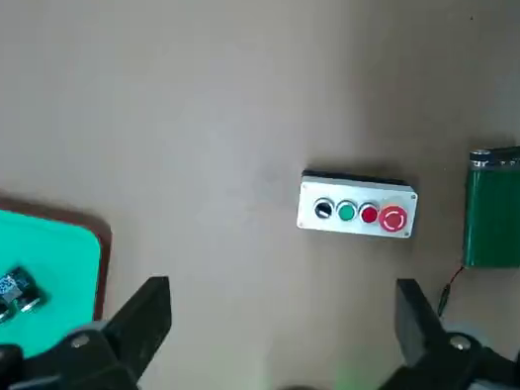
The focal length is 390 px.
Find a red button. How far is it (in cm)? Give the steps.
Pixel: (393, 218)
Edge pixels: (380, 219), (406, 219)
Size in pixels = 406 - 380 = 26 px
True size ≈ 3.8 cm
Depth = focal length · true size / size in pixels = 390 · 3.8 / 26 = 57.0 cm
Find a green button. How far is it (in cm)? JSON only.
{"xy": [347, 211], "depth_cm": 54.8}
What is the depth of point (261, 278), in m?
0.655
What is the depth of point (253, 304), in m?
0.666
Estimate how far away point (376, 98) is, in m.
0.588
